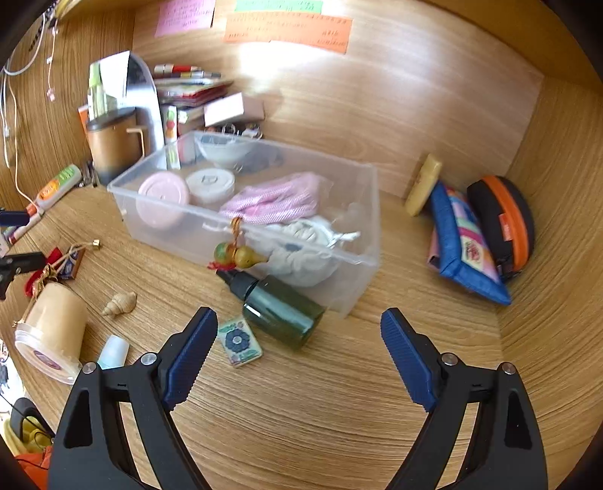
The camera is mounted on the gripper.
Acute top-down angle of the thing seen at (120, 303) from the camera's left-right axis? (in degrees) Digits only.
53
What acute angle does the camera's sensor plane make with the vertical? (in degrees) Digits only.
45
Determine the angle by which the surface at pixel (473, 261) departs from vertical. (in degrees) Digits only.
65
